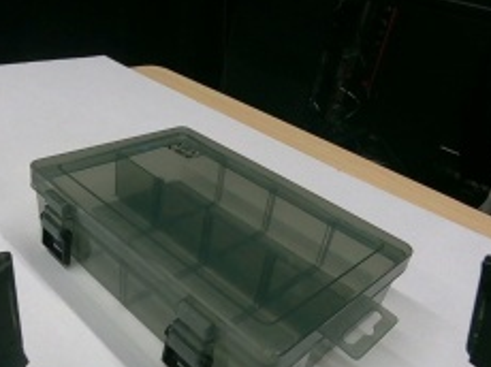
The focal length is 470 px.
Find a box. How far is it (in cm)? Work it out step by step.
Location: (250, 272)
Endpoints: (32, 177), (365, 351)
Apparent size = √((365 - 32)² + (351 - 177)²) = 376 px
True size ≈ 21.2 cm
Depth = focal length · true size / apparent size = 470 · 21.2 / 376 = 26.5 cm
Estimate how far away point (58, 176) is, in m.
0.291
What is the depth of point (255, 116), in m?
0.599
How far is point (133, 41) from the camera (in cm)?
131.2
